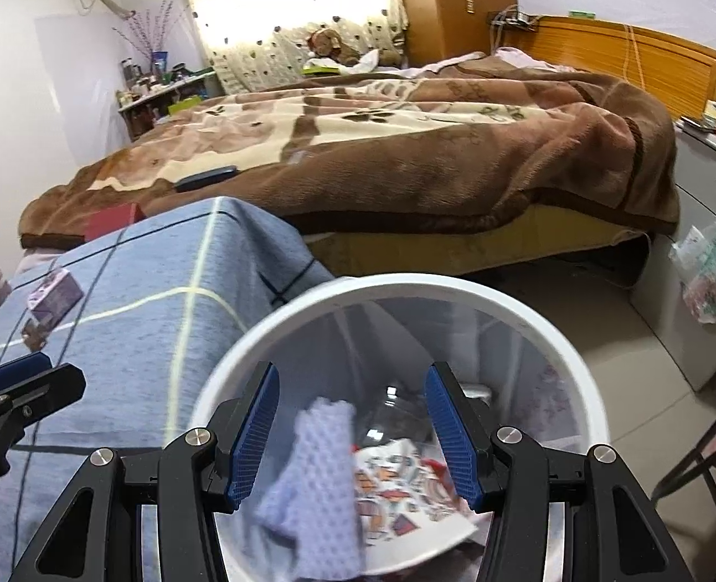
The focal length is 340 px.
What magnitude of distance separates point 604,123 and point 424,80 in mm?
623

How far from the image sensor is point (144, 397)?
19.7cm

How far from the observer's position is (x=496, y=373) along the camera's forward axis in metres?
0.243

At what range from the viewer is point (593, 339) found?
742 millimetres

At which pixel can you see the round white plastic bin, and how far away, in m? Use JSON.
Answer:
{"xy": [573, 356], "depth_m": 0.174}

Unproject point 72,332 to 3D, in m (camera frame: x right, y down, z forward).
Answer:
(-0.297, 0.045, 0.262)

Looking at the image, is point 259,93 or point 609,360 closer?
point 609,360

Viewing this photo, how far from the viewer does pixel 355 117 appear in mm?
795

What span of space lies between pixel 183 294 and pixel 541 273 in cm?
98.4

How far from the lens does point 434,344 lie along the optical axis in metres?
0.269

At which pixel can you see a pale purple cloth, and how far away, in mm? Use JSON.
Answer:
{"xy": [324, 495], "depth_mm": 163}

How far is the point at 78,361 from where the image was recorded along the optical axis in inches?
9.04

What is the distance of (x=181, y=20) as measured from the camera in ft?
5.466

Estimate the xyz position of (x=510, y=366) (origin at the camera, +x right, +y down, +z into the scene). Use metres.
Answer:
(0.111, 0.055, 0.227)

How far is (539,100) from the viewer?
28.67 inches

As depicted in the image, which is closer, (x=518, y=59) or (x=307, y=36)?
(x=518, y=59)

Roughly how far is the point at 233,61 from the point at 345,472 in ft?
8.803

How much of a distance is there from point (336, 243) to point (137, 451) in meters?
0.473
